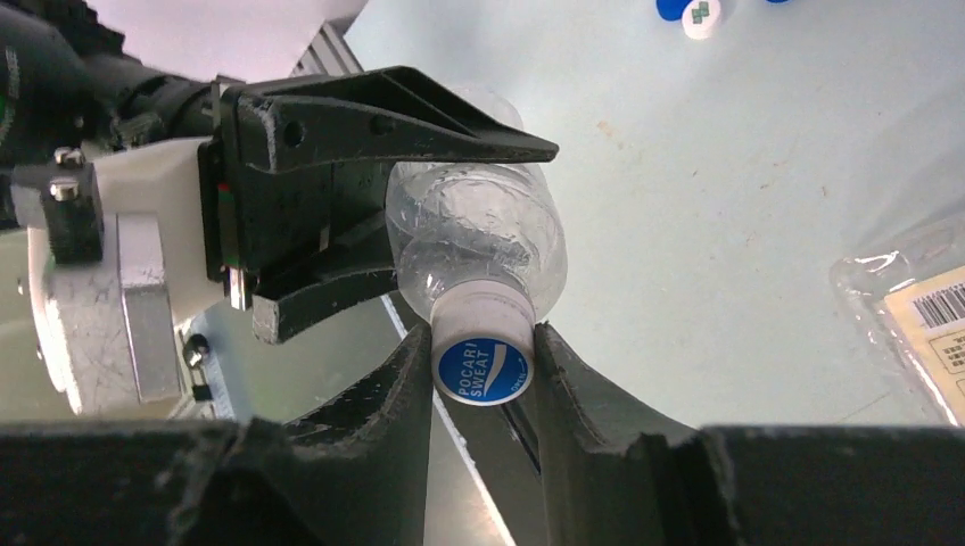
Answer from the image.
Does the bottle measure wider than 0.03 m across? Write 1 for yes and 0 for no.

1

